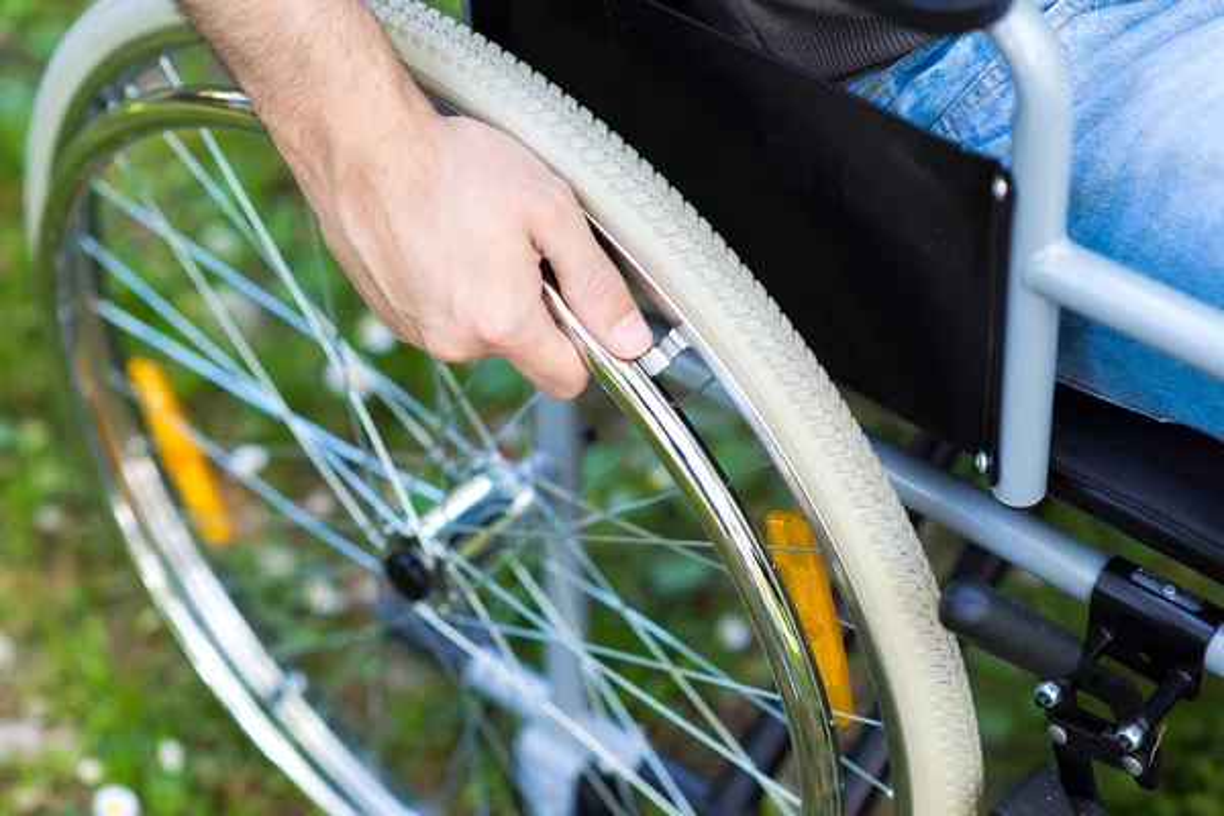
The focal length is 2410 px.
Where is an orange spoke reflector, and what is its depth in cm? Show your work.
Location: (812, 602)
Endpoints: (782, 511), (849, 723)
Apparent span = √((849 - 782)² + (723 - 511)²) = 222 px
Physical span ≈ 10.5 cm
Depth = focal length × physical span / apparent span = 2410 × 10.5 / 222 = 114.0 cm
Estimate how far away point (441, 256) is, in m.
1.08
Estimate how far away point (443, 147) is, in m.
1.08
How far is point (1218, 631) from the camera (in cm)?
104.5
